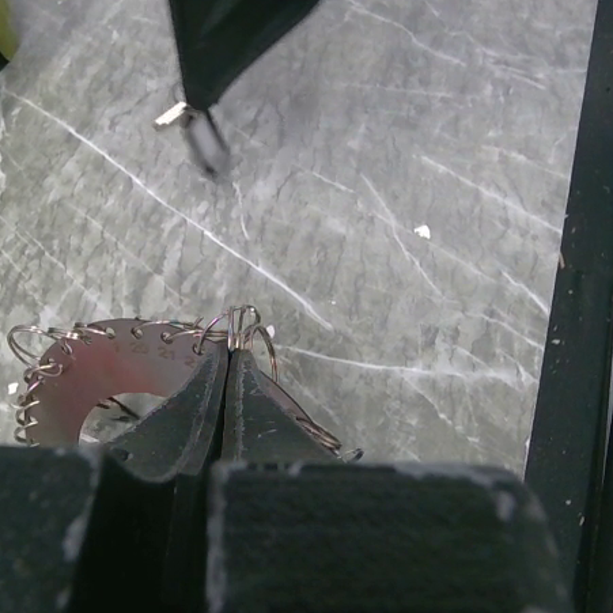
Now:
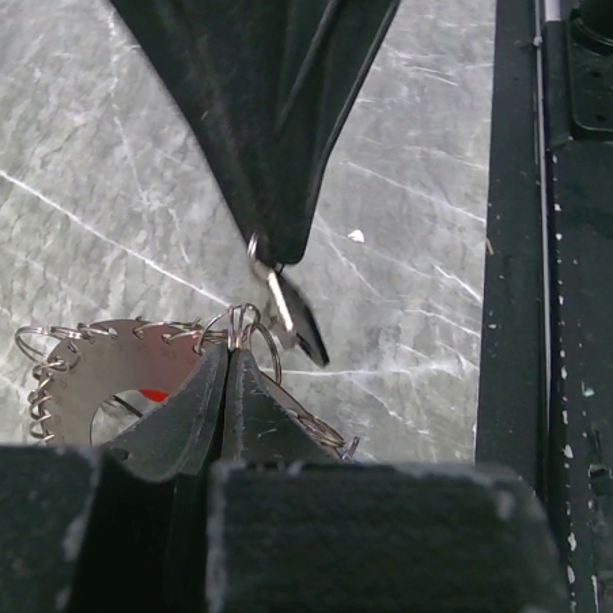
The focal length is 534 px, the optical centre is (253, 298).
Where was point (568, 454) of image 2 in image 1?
out of view
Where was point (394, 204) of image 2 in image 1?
[466, 204]
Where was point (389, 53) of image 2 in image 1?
[476, 49]
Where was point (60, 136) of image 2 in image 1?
[131, 99]
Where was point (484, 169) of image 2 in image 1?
[565, 178]
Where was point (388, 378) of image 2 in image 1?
[441, 380]
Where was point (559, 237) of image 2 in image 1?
out of view
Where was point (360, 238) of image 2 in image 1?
[427, 234]
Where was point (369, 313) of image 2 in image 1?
[428, 311]
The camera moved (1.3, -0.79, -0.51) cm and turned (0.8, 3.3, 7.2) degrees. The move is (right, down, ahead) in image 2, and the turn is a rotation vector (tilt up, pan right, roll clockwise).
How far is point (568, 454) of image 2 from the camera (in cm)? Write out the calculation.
In image 1: out of view, so can't triangulate
Depth ≈ 24.0 cm
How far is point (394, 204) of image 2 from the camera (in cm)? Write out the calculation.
In image 1: (466, 204)
Lens distortion: small
With the camera's turn undone = (466, 204) rotated by (-0.8, -3.3, -7.2) degrees = (418, 190)
Parallax in x = 418 − 394 = 24 px
Pixels from centre = 418 − 253 = 165 px
Depth = (focal length × move right − pixels from centre × move ahead) ÷ parallax = (534 × 1.3 − 165 × (-0.51)) ÷ 24 = (694.2 − (-84.15)) ÷ 24 = 778.35 ÷ 24 = 32.4 cm
